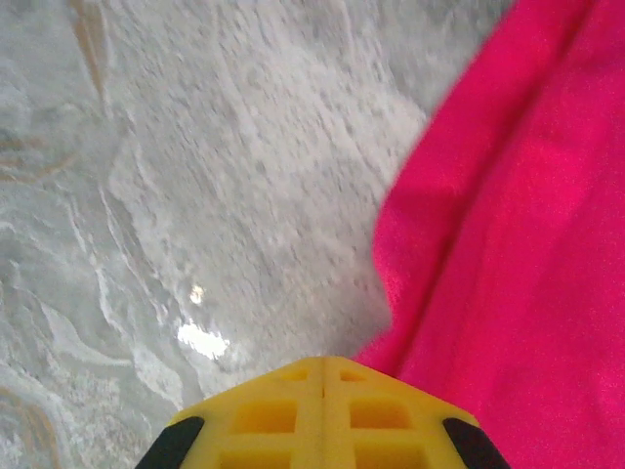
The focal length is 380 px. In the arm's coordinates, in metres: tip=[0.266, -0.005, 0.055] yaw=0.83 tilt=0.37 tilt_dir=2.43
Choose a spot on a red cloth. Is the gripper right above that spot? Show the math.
Red cloth: pixel (500, 241)
Where the gripper would land: (324, 325)
Gap right in the image ≈ 0.058 m
Gap up in the image ≈ 0.030 m
Image right, in the arm's axes = (cos(yaw), sin(yaw)) = (cos(0.83), sin(0.83)) = (0.675, 0.738)
Image up, in the arm's axes = (-sin(yaw), cos(yaw)) = (-0.738, 0.675)
Move = gap right × image right + gap up × image up = 0.058 × (0.675, 0.738) + 0.030 × (-0.738, 0.675) = (0.017, 0.063) m
New position = tip + move = (0.266, -0.005) + (0.017, 0.063) = (0.283, 0.058) m
Length of the move = √(0.017² + 0.063²) = 0.065 m
Lined up (within 0.02 m)? 0.065 ≥ 0.02, so no
